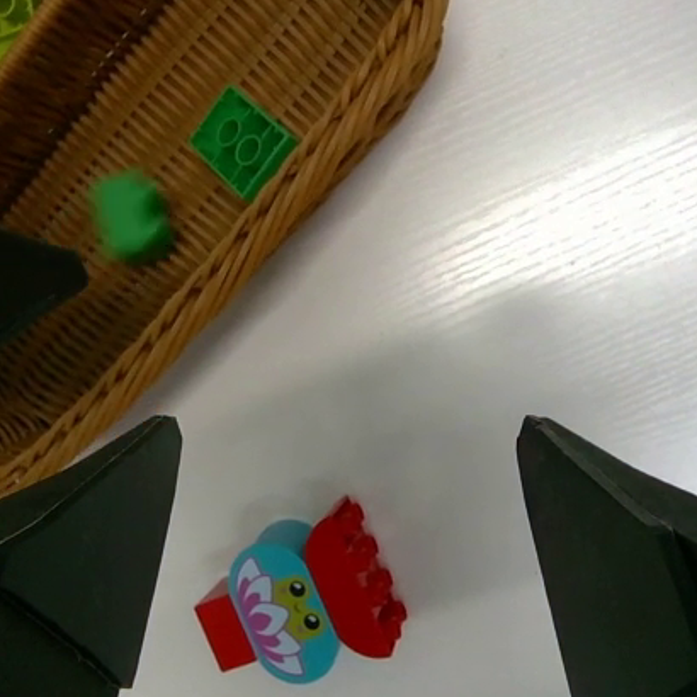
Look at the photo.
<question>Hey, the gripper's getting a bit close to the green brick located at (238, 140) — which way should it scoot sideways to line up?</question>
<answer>Left</answer>
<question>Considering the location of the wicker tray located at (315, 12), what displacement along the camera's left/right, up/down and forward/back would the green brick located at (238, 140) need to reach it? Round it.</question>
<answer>Right 3 centimeters, up 6 centimeters and forward 1 centimeter</answer>
